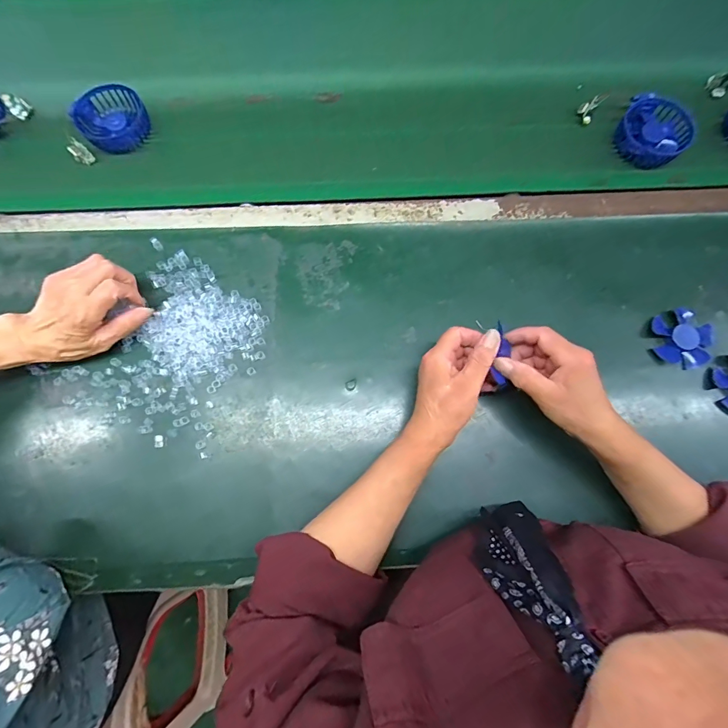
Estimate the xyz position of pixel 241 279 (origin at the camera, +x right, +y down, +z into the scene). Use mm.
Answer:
(-151, -105, 462)

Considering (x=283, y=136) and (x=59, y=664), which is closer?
(x=59, y=664)

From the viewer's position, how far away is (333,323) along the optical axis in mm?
455

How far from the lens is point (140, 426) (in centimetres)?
42.2

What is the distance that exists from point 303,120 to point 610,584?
0.84 meters

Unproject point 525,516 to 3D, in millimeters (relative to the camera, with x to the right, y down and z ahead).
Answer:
(142, 134, 329)

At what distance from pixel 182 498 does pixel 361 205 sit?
41.4cm

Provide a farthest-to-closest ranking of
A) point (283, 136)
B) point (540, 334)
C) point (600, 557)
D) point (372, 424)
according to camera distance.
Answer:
point (283, 136) > point (372, 424) > point (540, 334) > point (600, 557)

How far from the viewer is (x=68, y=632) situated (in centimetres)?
46.8

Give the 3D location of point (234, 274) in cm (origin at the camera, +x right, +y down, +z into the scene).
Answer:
(-16.1, -11.1, 46.4)

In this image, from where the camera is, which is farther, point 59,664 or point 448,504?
point 59,664

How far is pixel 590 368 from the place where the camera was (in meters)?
0.36

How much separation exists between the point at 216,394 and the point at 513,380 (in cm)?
32.6

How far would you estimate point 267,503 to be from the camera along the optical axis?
1.347 feet

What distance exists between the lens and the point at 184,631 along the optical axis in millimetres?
1018

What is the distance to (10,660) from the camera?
0.964 ft

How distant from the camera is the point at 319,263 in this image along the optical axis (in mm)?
471

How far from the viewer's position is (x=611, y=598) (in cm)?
25.1

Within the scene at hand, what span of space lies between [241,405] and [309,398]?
0.08m

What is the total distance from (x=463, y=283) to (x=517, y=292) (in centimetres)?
7.0

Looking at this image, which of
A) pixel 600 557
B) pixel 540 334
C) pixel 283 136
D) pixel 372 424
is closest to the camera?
pixel 600 557

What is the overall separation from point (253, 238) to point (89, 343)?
221mm

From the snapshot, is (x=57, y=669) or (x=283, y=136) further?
(x=283, y=136)
